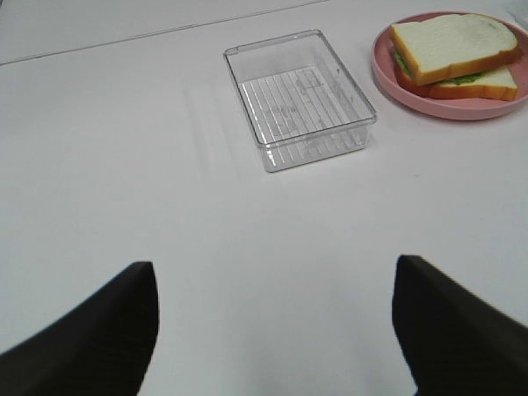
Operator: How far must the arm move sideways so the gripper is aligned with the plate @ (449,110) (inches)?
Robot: right 8.2
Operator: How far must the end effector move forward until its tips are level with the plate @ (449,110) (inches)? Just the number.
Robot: 15.2
